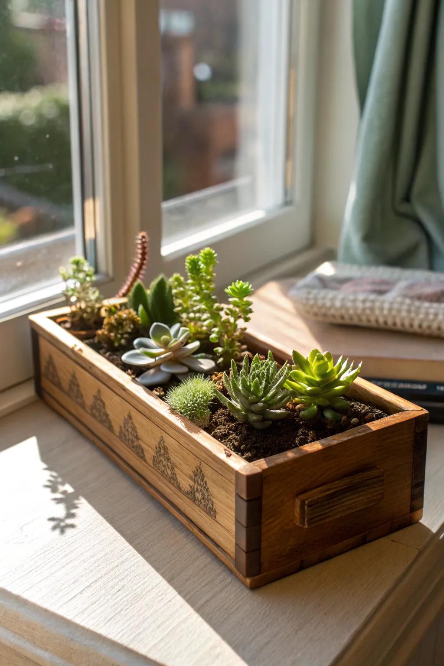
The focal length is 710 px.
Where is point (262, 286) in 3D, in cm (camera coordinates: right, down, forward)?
(7, -8, 115)

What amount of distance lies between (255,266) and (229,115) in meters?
0.28

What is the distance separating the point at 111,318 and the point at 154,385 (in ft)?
0.43

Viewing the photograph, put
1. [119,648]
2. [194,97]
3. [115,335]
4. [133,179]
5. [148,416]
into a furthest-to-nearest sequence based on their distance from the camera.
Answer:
[194,97], [133,179], [115,335], [148,416], [119,648]

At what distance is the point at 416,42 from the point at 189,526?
2.78ft

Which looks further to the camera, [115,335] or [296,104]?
[296,104]

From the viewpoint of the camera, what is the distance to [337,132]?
1.39 meters

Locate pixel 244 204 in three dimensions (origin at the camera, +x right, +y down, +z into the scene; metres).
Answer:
(0.04, -0.24, 1.34)

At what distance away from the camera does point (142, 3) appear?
94cm

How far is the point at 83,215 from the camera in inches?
39.8

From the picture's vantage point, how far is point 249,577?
0.59m

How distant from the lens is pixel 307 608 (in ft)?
1.90

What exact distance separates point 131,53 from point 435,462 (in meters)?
0.65

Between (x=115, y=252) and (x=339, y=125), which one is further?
(x=339, y=125)

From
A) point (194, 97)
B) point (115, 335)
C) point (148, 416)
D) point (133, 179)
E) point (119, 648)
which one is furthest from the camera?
point (194, 97)

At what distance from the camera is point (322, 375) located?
2.12ft

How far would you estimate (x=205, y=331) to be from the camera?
83 centimetres

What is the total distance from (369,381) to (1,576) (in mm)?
462

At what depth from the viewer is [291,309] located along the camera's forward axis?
102cm

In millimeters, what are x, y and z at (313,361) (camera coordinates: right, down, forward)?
(84, 26, 646)

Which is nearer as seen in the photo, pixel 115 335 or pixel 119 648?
pixel 119 648

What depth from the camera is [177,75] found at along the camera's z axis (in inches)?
44.8

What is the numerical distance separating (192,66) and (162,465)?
29.2 inches
